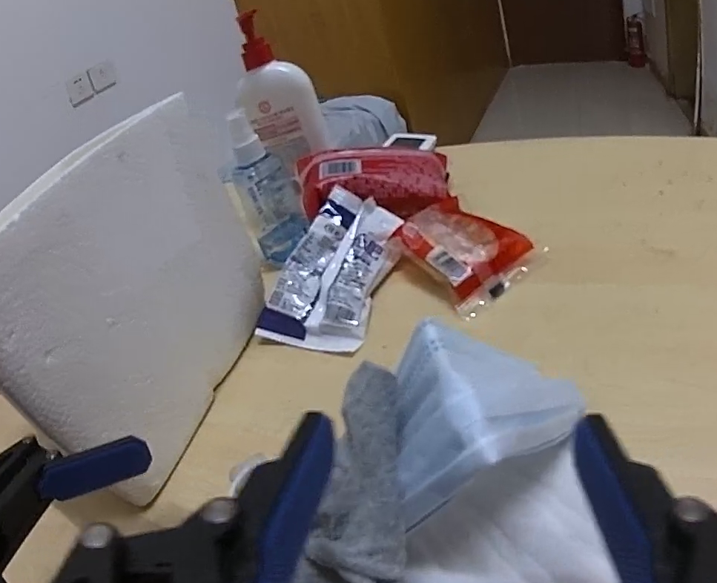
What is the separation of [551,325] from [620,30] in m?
3.959

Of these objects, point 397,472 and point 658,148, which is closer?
point 397,472

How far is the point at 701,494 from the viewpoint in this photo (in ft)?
0.417

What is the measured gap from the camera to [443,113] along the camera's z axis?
1.944 meters

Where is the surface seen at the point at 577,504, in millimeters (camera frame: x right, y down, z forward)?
(82, 84, 147)

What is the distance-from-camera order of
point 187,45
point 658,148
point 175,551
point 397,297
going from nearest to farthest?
point 175,551 < point 397,297 < point 658,148 < point 187,45

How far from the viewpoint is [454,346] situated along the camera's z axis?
0.445 ft

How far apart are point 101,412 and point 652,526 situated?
231mm

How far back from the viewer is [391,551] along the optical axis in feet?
0.390

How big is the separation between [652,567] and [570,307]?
195 mm

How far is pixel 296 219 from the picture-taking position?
35.8 cm

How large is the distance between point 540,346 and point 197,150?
224 mm

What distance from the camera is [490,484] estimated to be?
16.9 centimetres

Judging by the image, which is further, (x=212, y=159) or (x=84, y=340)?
(x=212, y=159)

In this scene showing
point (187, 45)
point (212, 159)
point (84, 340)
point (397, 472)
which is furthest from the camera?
point (187, 45)

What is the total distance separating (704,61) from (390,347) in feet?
7.296

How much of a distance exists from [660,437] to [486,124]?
8.719 feet

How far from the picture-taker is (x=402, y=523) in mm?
123

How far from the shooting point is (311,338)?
28.1 centimetres

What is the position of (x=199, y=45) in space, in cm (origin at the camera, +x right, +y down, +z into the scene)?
(-61.9, -87.6, 141.4)

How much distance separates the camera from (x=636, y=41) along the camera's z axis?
106.78 inches

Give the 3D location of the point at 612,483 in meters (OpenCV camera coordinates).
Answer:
(0.050, 0.040, 0.076)

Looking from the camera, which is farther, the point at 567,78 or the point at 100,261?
the point at 567,78
